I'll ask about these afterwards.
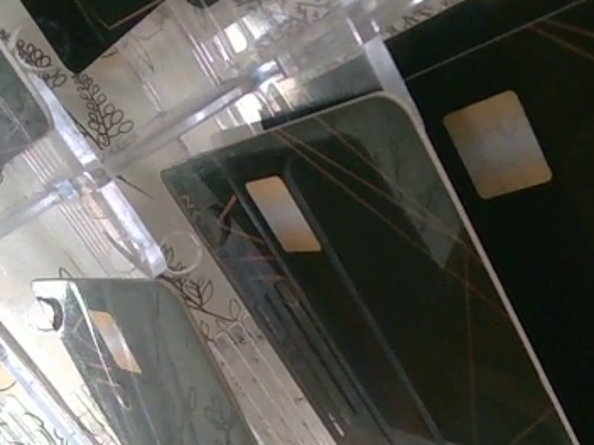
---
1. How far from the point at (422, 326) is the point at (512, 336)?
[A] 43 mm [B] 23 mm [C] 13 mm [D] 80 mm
[C] 13 mm
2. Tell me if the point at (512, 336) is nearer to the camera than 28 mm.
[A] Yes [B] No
[B] No
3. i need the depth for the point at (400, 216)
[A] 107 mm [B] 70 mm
[B] 70 mm
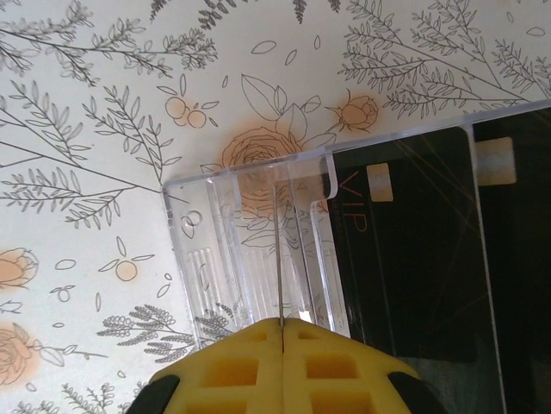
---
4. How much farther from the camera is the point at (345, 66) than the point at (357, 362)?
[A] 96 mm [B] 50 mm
[A] 96 mm
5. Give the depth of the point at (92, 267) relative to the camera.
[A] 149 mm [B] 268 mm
[A] 149 mm
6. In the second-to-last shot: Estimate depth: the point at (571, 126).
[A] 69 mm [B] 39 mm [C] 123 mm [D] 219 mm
[A] 69 mm
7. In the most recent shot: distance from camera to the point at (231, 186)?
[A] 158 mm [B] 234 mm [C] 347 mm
[A] 158 mm
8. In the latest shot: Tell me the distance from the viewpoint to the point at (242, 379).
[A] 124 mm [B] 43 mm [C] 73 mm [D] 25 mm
[C] 73 mm
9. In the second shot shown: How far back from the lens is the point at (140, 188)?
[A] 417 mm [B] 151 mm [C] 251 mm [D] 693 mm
[B] 151 mm
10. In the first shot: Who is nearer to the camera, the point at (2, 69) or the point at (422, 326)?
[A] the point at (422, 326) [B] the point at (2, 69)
[A] the point at (422, 326)
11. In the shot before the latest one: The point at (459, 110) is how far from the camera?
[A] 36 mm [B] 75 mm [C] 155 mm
[B] 75 mm
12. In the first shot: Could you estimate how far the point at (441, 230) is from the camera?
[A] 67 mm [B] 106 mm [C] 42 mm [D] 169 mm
[A] 67 mm
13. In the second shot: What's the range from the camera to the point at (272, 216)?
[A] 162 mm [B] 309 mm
[A] 162 mm
